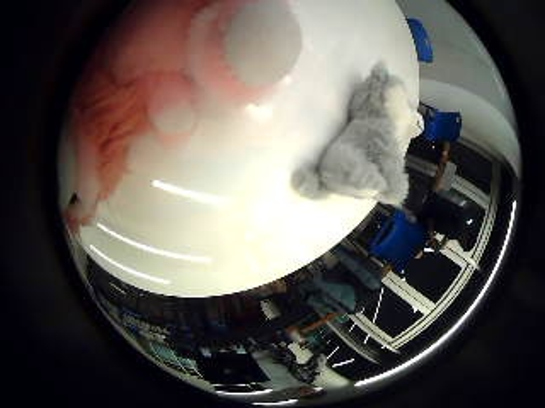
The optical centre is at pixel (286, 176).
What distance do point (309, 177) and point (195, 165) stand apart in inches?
3.44

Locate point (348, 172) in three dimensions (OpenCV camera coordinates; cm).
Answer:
(3.7, 0.0, 7.7)

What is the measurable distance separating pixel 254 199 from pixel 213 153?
50 mm

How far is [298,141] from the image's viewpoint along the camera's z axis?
0.347ft

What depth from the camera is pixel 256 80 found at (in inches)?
2.76

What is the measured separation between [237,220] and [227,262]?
0.212 feet

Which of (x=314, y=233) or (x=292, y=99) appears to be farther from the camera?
(x=314, y=233)

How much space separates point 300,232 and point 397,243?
4.325 feet

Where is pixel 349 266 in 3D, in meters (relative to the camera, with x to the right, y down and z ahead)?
(0.554, 0.859, 0.932)

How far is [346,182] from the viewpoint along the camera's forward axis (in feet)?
0.251

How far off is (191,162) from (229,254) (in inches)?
4.00

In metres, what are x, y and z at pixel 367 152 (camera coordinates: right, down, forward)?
(0.059, -0.016, 0.087)

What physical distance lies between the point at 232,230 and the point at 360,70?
220mm

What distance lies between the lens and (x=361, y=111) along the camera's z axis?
0.330 feet

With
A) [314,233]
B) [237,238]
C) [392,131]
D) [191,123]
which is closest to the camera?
[191,123]

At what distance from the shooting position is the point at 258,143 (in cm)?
8.9

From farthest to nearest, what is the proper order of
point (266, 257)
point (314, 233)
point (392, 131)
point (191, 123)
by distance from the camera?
point (314, 233), point (266, 257), point (392, 131), point (191, 123)

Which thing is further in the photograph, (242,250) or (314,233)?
(314,233)

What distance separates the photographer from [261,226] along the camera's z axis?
0.120 m

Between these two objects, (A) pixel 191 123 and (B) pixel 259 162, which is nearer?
(A) pixel 191 123

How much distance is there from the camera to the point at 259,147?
9.1 cm

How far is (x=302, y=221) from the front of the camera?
151 millimetres

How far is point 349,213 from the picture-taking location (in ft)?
0.722
